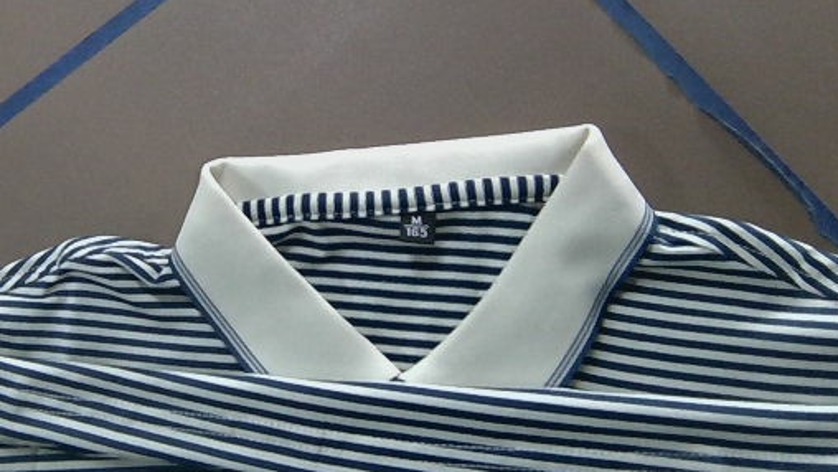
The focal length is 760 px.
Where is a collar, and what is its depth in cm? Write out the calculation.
Pixel: (523, 337)
Edges: (186, 290), (643, 249)
Size in the image = √((643 - 186)² + (290 - 249)²) = 459 px
Real size ≈ 18.1 cm
Depth = focal length × real size / size in the image = 760 × 18.1 / 459 = 30.0 cm
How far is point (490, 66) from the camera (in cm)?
32.7
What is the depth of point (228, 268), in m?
0.313
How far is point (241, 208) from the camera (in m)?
0.318
